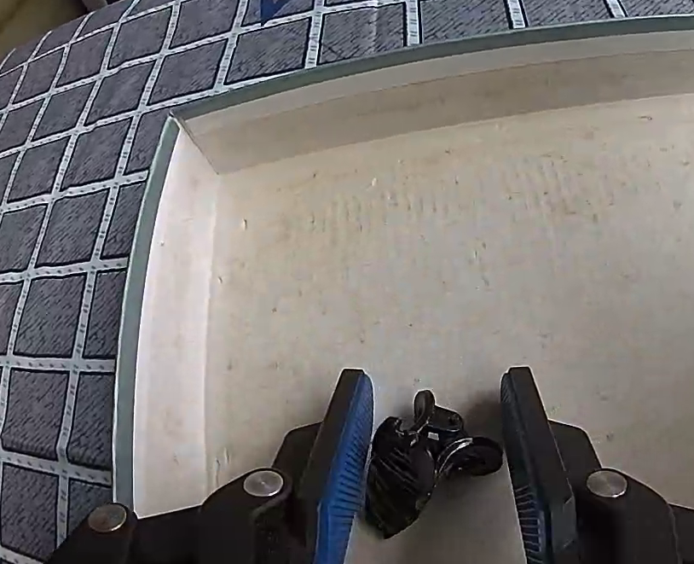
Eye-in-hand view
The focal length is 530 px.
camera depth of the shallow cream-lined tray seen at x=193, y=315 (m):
0.160
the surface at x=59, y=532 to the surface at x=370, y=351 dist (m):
0.131
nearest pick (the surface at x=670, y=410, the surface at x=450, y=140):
surface at x=670, y=410
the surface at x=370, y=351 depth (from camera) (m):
0.144
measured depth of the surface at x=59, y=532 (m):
0.151
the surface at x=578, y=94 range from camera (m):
0.152
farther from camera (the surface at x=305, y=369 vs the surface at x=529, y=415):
surface at x=305, y=369
